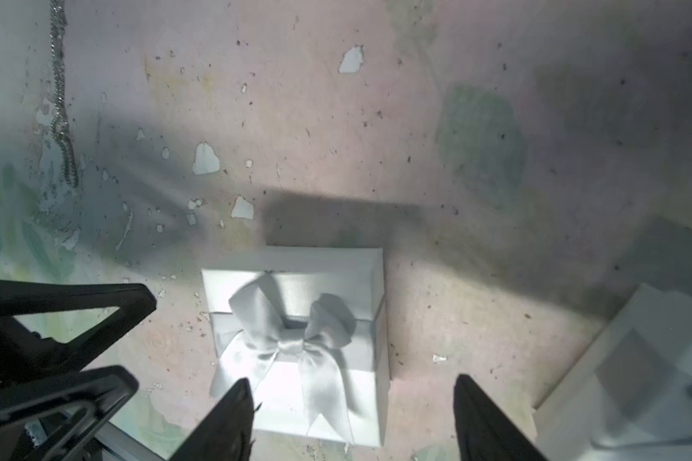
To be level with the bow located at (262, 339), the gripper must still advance 29mm.
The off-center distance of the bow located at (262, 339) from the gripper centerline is 37mm left.
